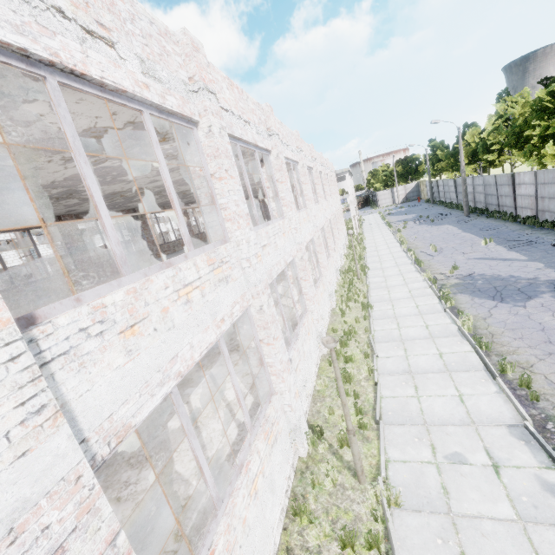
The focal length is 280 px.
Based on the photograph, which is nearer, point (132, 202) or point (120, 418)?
point (120, 418)

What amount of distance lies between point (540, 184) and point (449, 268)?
11047 millimetres

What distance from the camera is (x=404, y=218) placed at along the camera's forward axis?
38875mm

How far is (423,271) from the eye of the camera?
16.8 m

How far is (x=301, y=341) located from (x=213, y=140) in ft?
19.7

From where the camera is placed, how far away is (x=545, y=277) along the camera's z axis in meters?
12.3

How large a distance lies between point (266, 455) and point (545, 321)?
10.2 m

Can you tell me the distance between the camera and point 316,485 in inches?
235

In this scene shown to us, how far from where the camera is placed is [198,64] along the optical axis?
4824mm

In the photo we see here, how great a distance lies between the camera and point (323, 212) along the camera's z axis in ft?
59.0

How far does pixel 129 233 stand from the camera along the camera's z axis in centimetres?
3931

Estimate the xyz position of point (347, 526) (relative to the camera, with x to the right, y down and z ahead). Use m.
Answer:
(1.28, 4.56, 5.08)

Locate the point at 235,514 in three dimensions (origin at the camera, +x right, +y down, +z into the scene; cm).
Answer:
(-61, 344, 403)

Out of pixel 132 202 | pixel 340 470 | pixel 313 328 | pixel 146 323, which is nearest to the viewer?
pixel 146 323

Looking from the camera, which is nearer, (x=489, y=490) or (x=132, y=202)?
(x=489, y=490)

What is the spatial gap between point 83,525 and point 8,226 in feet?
42.5

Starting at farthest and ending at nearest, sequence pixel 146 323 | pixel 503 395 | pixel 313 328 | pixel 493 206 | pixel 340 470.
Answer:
pixel 493 206
pixel 313 328
pixel 503 395
pixel 340 470
pixel 146 323

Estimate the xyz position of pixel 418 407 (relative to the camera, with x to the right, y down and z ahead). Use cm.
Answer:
(368, 339, 725)

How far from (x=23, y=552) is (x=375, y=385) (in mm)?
8244

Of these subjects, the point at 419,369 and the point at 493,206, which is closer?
the point at 419,369

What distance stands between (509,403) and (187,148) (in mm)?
9114

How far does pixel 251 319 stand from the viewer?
229 inches

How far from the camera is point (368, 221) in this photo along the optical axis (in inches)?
1811
